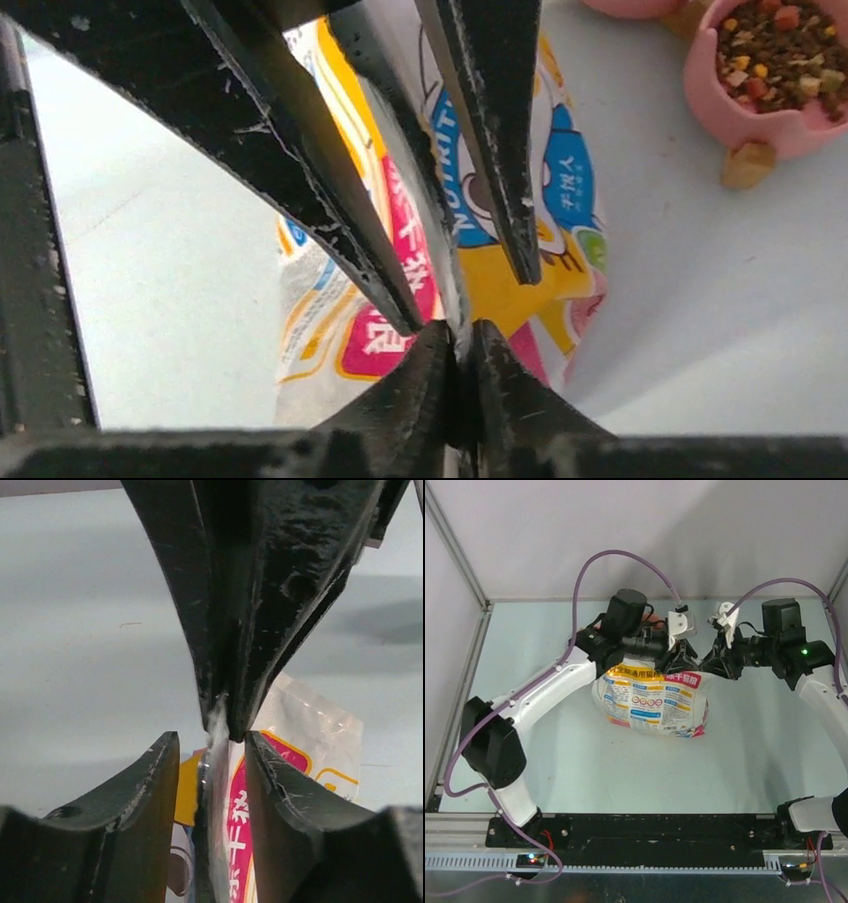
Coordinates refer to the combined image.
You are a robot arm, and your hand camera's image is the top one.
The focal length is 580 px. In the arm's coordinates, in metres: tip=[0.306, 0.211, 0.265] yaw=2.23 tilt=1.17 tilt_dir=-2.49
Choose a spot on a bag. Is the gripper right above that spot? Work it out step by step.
Bag: pixel (547, 182)
Where the gripper would land: (462, 394)
Gap right in the picture ≈ 0.040 m
Gap up in the picture ≈ 0.087 m
Picture right, in the arm's axes = (cos(yaw), sin(yaw)) = (cos(2.23), sin(2.23)) = (-0.612, 0.790)
Picture up, in the arm's axes = (-sin(yaw), cos(yaw)) = (-0.790, -0.612)
Move = gap right × picture right + gap up × picture up = 0.040 × (-0.612, 0.790) + 0.087 × (-0.790, -0.612) = (-0.093, -0.022) m
New position = tip + move = (0.306, 0.211) + (-0.093, -0.022) = (0.213, 0.189) m
Length of the move = √((-0.093)² + (-0.022)²) = 0.096 m
Lined up (within 0.02 m)? 0.096 ≥ 0.02, so no
